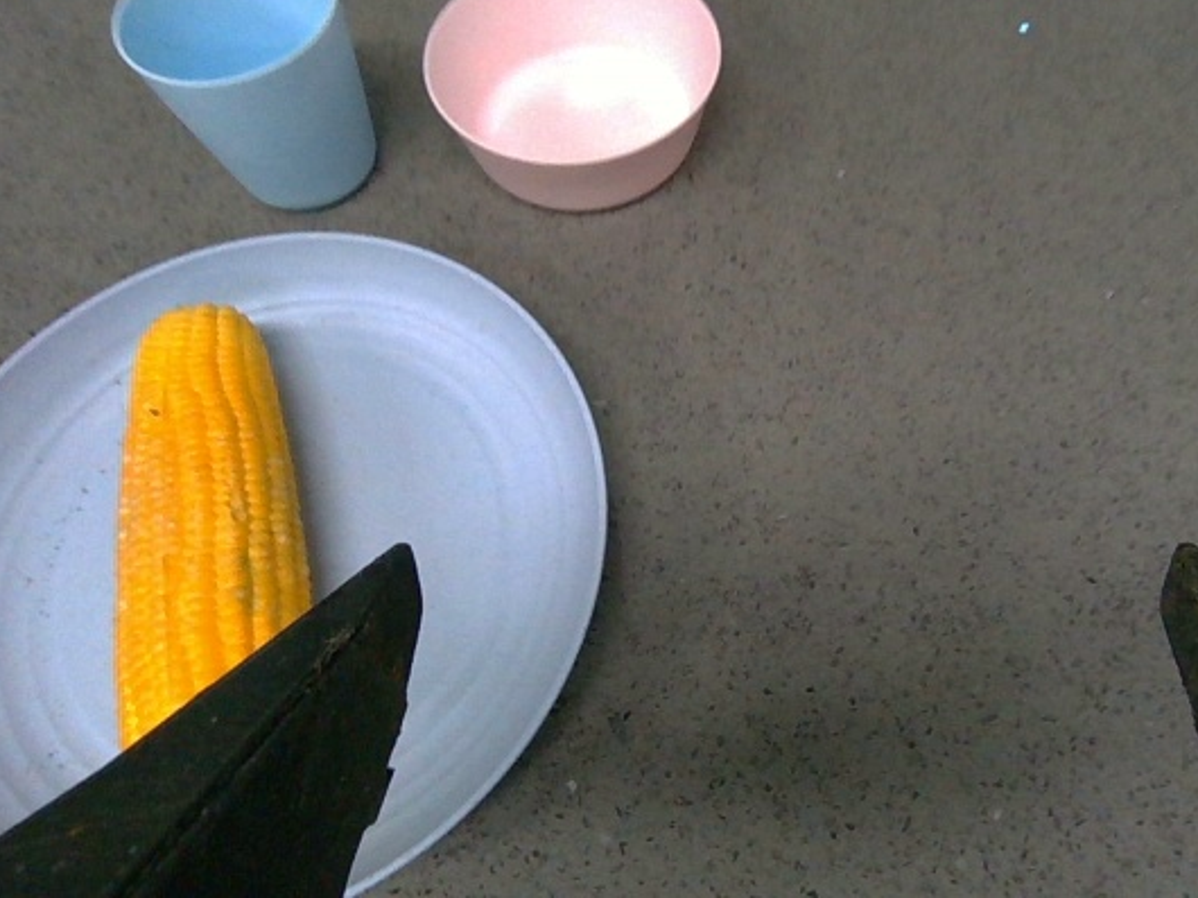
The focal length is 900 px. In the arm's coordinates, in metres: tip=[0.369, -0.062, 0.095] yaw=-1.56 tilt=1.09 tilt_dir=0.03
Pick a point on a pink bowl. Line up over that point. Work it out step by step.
Pink bowl: at (573, 62)
Spot straight below the gripper: (739, 797)
Offset right in the image: about -0.075 m
Offset up in the image: about 0.300 m
Image right, in the arm's axes = (cos(yaw), sin(yaw)) = (cos(-1.56), sin(-1.56)) = (0.011, -1.000)
Image up, in the arm's axes = (-sin(yaw), cos(yaw)) = (1.000, 0.011)
Move = offset right * image right + offset up * image up = -0.075 * (0.011, -1.000) + 0.300 * (1.000, 0.011) = (0.299, 0.078) m
Target = tip + move = (0.369, -0.062) + (0.299, 0.078) = (0.668, 0.016) m
Distance to move = sqrt(0.299^2 + 0.078^2) = 0.309 m
Lined up already (within 0.02 m)? 0.309 >= 0.02, so no
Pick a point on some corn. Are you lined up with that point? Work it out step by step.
Corn: at (211, 537)
Spot straight below the gripper: (739, 797)
Offset right in the image: about -0.152 m
Offset up in the image: about 0.059 m
Image right, in the arm's axes = (cos(yaw), sin(yaw)) = (cos(-1.56), sin(-1.56)) = (0.011, -1.000)
Image up, in the arm's axes = (-sin(yaw), cos(yaw)) = (1.000, 0.011)
Move = offset right * image right + offset up * image up = -0.152 * (0.011, -1.000) + 0.059 * (1.000, 0.011) = (0.057, 0.153) m
Target = tip + move = (0.369, -0.062) + (0.057, 0.153) = (0.426, 0.091) m
Distance to move = sqrt(0.057^2 + 0.153^2) = 0.163 m
Lined up (within 0.02 m)? 0.163 >= 0.02, so no
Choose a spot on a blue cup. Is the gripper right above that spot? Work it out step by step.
Blue cup: at (231, 26)
Spot straight below the gripper: (739, 797)
Offset right in the image: about -0.198 m
Offset up in the image: about 0.260 m
Image right, in the arm's axes = (cos(yaw), sin(yaw)) = (cos(-1.56), sin(-1.56)) = (0.011, -1.000)
Image up, in the arm's axes = (-sin(yaw), cos(yaw)) = (1.000, 0.011)
Move = offset right * image right + offset up * image up = -0.198 * (0.011, -1.000) + 0.260 * (1.000, 0.011) = (0.258, 0.201) m
Target = tip + move = (0.369, -0.062) + (0.258, 0.201) = (0.627, 0.139) m
Distance to move = sqrt(0.258^2 + 0.201^2) = 0.327 m
Lined up (within 0.02 m)? 0.327 >= 0.02, so no
